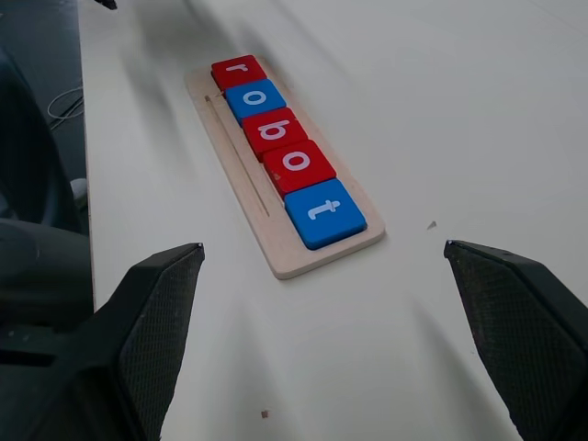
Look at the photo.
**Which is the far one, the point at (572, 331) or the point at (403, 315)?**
I'd go with the point at (403, 315).

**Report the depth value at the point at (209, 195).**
It's roughly 199 mm from the lens.

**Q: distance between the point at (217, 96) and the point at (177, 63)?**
Somewhere around 58 mm.

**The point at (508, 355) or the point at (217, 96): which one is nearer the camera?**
It's the point at (508, 355).

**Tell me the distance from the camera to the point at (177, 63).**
265 mm, roughly.

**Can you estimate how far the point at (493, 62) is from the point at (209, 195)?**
240 mm

